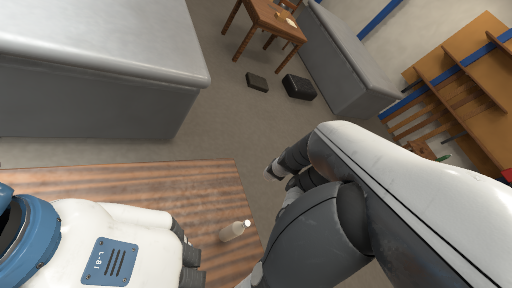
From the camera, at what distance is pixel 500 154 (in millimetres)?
4334

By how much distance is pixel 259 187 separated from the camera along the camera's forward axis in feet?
7.721

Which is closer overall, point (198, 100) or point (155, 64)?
point (155, 64)

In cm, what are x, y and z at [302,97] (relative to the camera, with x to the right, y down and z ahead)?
(82.3, -82.3, 386.4)

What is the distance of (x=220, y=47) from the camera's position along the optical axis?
3.397 metres

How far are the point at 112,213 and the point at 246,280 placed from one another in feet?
0.495

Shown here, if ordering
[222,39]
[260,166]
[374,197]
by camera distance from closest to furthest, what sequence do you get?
[374,197] → [260,166] → [222,39]

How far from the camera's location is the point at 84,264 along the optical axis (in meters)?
0.167

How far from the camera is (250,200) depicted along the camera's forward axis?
2199mm

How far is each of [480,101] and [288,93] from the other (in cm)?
419.8

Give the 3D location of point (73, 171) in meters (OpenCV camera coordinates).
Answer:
(-0.715, 0.108, 0.855)

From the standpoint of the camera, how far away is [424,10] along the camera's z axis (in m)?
5.481

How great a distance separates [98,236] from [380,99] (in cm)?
513.2

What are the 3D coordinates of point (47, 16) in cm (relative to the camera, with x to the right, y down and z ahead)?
(-101.9, -62.3, 106.7)

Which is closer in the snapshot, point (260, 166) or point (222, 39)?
point (260, 166)

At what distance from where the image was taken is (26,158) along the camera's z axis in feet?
4.606

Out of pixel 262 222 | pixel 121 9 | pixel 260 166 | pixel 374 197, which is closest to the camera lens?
pixel 374 197

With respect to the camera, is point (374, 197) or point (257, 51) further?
point (257, 51)

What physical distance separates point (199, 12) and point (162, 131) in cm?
270.5

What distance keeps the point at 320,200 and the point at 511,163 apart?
252.91 inches

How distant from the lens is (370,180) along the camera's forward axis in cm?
9.2

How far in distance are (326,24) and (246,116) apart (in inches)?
120.65

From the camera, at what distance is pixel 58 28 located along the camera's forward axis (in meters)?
1.066
